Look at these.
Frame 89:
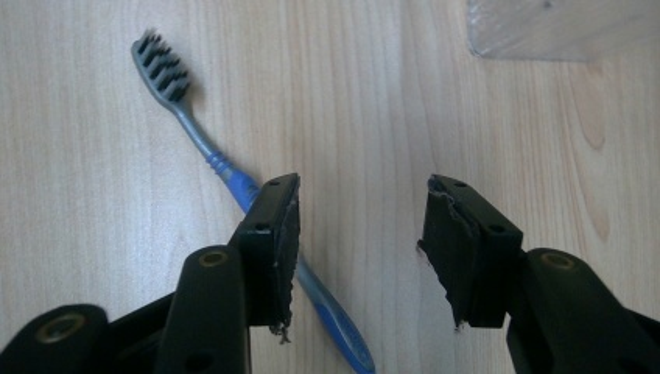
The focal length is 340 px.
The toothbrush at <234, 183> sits 14.6 cm from the camera.
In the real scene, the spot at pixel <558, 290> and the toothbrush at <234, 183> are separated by 12.1 cm, point to point.
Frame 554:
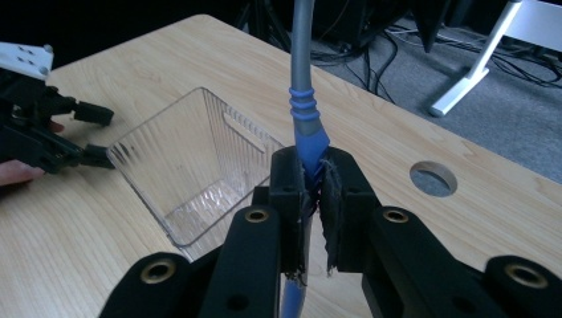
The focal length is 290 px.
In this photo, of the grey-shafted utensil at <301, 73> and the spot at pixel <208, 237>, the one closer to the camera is the grey-shafted utensil at <301, 73>.
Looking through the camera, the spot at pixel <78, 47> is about 94.4 cm away.
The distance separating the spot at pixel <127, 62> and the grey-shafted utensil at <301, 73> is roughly 49.5 cm.
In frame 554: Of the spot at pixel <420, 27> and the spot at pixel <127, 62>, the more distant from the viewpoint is the spot at pixel <420, 27>.
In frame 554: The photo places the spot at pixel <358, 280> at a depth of 24.7 cm.
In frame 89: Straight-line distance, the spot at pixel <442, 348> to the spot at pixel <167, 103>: 17.7 cm.
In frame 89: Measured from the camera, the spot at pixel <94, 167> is 14.8 cm away.
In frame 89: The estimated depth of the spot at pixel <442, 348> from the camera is 17.3 cm.
